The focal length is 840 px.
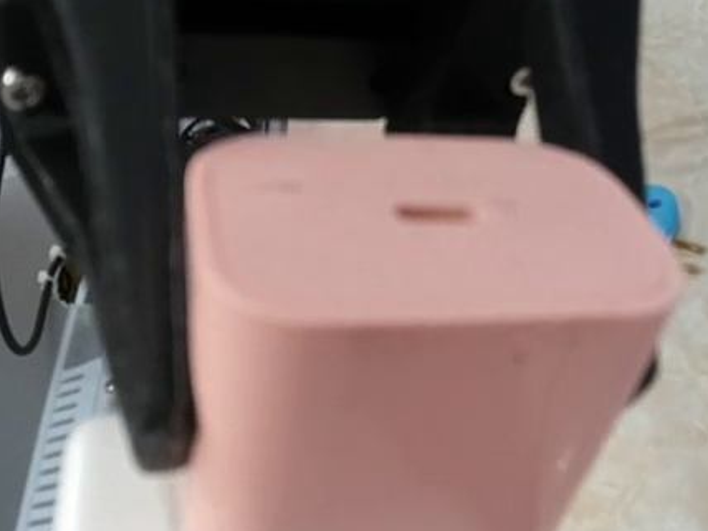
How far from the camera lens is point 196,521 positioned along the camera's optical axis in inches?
3.01

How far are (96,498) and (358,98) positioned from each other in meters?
0.076

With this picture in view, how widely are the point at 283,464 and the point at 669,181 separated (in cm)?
39.3

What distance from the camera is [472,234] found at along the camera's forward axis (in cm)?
6.8

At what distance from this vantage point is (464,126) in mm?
126

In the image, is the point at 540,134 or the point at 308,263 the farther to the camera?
the point at 540,134

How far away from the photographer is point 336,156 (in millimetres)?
76

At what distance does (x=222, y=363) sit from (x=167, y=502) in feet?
0.111

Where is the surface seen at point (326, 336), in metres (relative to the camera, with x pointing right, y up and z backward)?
(-0.002, -0.005, -0.058)

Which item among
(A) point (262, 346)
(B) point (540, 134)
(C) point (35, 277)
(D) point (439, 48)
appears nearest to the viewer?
(A) point (262, 346)

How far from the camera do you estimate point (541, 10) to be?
0.304ft

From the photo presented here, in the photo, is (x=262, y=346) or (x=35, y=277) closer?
(x=262, y=346)

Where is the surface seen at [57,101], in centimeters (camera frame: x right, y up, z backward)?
(-3.9, 2.2, -10.7)

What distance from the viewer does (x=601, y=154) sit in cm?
8.7

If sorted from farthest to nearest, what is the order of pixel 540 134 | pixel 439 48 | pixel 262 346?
pixel 439 48 > pixel 540 134 > pixel 262 346

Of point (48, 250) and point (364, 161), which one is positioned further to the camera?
point (48, 250)

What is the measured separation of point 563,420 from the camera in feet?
0.225

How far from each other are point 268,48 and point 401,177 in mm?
57

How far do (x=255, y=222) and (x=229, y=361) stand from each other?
1.1cm

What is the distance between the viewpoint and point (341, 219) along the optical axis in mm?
67

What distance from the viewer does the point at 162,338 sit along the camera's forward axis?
7.0cm

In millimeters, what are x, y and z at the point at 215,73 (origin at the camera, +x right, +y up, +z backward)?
(-21, 29, -125)

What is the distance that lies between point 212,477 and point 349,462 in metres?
0.013
